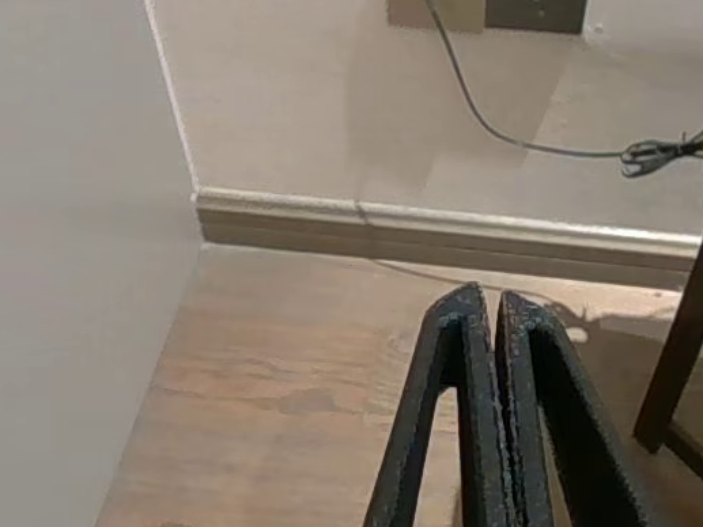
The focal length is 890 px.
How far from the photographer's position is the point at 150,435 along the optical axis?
88.3cm

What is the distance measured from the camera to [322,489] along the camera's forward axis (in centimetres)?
83.2

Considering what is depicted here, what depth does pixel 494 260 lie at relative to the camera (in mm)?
997

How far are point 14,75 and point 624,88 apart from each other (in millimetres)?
508

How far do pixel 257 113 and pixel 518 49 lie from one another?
0.886ft

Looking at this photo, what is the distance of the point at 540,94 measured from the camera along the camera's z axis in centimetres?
83.2

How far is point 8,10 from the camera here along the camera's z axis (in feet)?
2.08

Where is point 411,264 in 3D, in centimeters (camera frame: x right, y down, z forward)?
(7.2, 0.3, 102.3)

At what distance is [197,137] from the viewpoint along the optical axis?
0.96m

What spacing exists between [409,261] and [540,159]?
8.06 inches

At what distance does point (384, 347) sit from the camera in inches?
37.19

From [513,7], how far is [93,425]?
516 millimetres

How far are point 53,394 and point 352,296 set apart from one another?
36.3 cm

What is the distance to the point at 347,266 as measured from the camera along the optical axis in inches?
40.37

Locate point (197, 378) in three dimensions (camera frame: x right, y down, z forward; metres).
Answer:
(-0.154, 0.120, 0.929)

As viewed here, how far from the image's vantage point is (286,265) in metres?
1.03

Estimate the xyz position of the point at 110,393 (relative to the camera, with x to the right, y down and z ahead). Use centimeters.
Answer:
(-21.8, 12.1, 83.6)

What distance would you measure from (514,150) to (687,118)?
0.17 m
